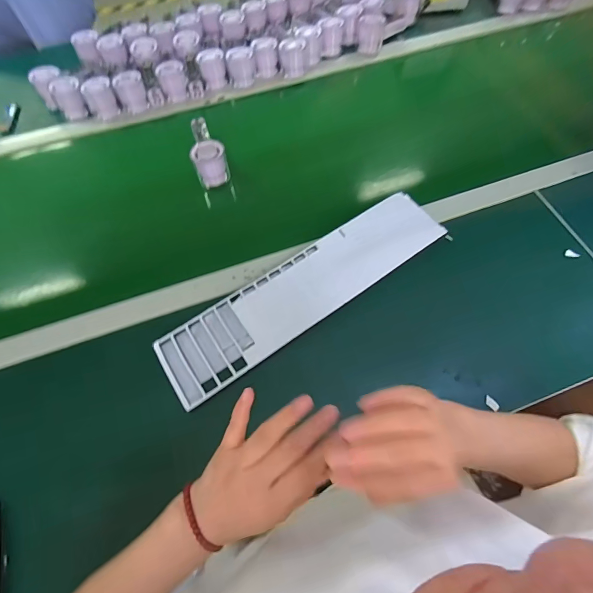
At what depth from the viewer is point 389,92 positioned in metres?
0.974

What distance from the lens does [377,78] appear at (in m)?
0.924

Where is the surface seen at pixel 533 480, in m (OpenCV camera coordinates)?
(0.228, 0.177, 0.347)

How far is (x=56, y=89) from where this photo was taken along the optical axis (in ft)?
2.287

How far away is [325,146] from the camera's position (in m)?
0.905

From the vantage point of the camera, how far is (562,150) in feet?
3.515

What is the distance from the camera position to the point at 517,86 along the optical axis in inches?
41.53

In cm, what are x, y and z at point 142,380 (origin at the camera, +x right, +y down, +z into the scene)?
(-27.3, 15.0, 64.0)

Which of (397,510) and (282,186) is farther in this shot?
(282,186)

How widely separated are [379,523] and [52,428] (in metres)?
0.446

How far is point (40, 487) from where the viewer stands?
452 millimetres

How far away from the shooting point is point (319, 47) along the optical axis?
2.573 feet

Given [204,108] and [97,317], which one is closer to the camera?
[97,317]

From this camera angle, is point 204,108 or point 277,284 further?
point 204,108

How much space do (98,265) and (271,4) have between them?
2.530 ft

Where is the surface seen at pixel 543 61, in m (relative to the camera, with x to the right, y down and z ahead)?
(0.668, -0.635, 0.975)

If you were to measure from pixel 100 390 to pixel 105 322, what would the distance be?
12.6 cm

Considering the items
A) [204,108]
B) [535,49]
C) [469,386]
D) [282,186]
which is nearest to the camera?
[469,386]

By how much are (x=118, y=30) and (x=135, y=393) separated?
2.569 ft

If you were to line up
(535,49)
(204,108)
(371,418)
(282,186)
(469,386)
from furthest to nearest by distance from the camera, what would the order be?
(535,49)
(282,186)
(204,108)
(469,386)
(371,418)

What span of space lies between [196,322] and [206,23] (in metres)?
0.721

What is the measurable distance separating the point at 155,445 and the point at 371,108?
3.087 feet

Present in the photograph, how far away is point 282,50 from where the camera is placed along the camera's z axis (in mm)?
748
